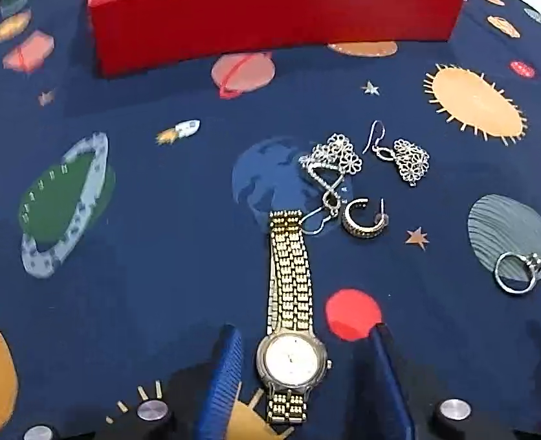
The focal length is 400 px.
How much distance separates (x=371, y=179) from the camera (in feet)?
0.558

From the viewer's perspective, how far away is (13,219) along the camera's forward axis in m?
0.150

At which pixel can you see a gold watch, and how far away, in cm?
(292,312), 13.3 cm

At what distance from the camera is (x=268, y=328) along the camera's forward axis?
0.426ft

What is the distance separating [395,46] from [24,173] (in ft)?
0.762

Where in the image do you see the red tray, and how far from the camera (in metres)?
[271,17], 0.207 metres

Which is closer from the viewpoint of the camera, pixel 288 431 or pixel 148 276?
pixel 288 431

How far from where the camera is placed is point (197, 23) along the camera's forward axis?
0.196m

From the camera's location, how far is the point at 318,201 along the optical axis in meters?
0.162

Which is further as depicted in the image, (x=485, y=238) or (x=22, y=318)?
(x=485, y=238)

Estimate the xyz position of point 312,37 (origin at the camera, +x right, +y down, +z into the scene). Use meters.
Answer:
(0.024, -0.112, 0.225)

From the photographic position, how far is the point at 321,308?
135 mm

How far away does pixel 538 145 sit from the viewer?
195 millimetres

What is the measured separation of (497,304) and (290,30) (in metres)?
0.185

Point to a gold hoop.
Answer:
[365,218]

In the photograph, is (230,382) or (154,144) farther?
(154,144)

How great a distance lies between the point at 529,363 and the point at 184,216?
14.8 centimetres

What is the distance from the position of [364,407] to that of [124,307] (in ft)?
0.289

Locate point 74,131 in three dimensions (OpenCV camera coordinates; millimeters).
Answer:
(-100, -45, 181)

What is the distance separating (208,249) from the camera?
147mm
